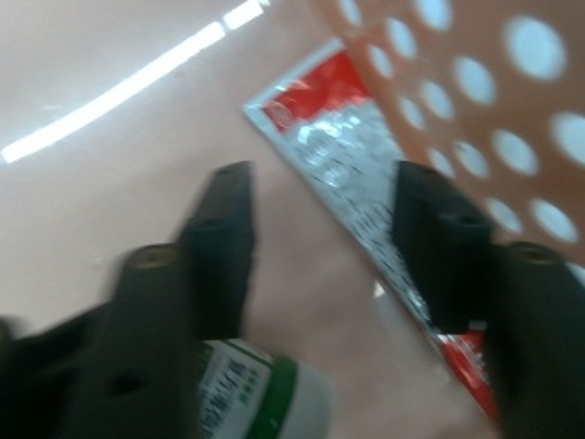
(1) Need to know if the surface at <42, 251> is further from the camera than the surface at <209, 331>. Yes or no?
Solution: yes
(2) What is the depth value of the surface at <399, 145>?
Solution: 11.9 cm
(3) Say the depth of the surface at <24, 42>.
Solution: 11.6 cm
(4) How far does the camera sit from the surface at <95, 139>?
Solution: 11.9 cm
